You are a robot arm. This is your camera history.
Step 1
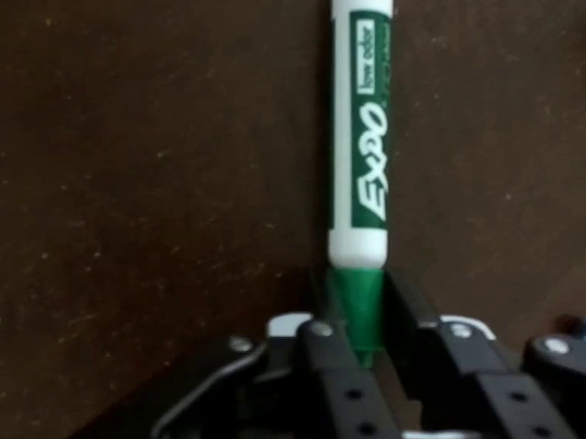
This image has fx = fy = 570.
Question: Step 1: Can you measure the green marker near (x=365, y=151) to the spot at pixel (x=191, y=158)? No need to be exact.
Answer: Around 5 cm, point to point.

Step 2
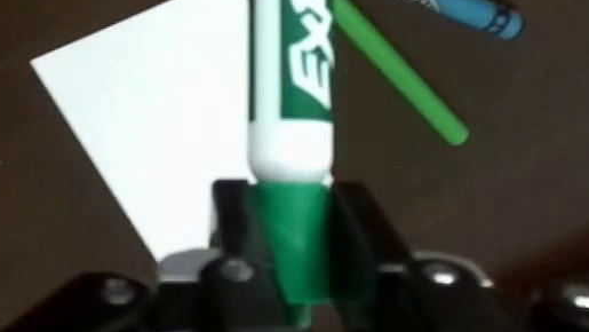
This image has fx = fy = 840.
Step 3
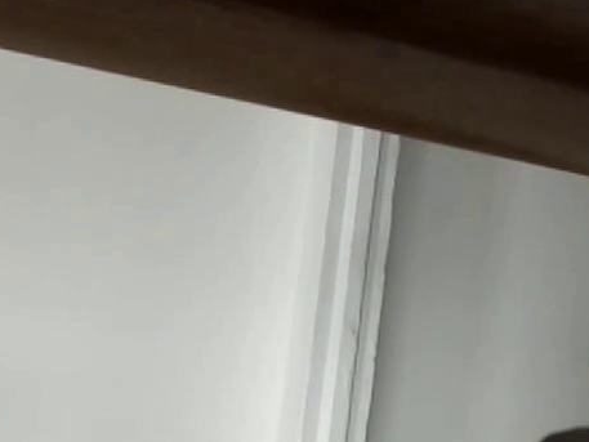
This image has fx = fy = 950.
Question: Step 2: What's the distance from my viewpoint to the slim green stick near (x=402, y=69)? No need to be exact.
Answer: 27 cm.

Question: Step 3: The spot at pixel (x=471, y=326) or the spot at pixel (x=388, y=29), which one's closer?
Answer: the spot at pixel (x=388, y=29)

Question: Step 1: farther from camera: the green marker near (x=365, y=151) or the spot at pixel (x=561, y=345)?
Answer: The green marker near (x=365, y=151) is the more distant one.

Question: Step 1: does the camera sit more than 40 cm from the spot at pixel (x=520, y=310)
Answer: no

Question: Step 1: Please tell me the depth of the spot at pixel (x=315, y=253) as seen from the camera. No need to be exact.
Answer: Its depth is about 18 cm.

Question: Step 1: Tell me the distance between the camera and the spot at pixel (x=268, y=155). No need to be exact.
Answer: The depth is 18 cm.

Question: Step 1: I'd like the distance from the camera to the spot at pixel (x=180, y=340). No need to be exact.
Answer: Looks like 17 cm.

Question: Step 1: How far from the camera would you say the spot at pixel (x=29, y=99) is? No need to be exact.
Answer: 16 cm from the camera.

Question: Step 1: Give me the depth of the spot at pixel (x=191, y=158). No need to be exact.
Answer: About 17 cm.

